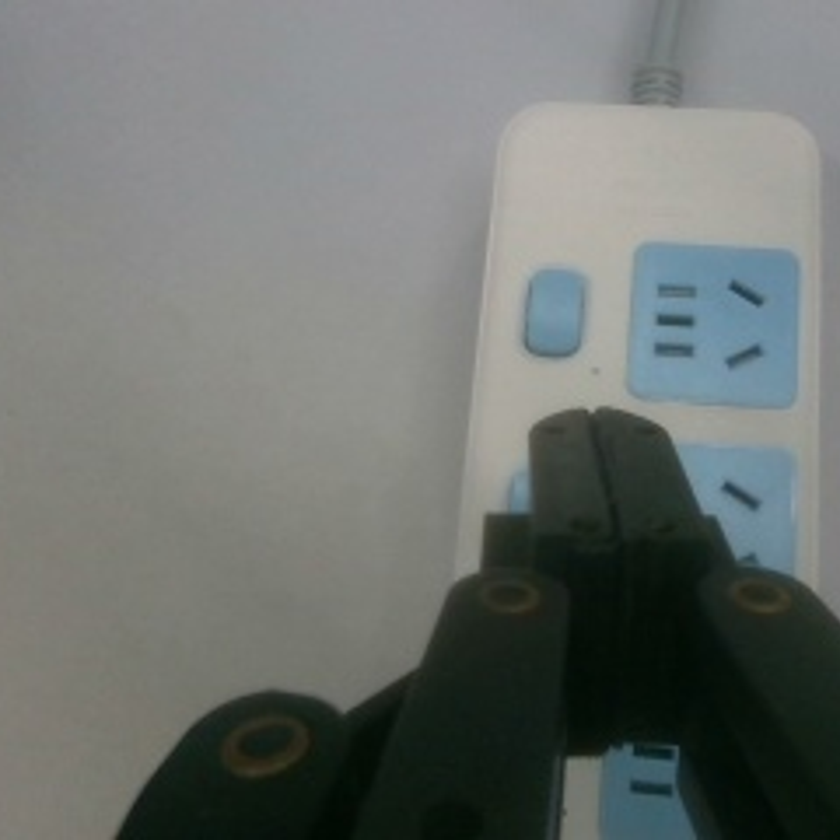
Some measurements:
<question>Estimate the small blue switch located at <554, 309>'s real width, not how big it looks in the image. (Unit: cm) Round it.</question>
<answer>1 centimetre.</answer>
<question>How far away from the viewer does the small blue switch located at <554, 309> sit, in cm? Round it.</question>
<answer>16 centimetres.</answer>
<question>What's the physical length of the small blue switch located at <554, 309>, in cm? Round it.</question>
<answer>2 centimetres.</answer>
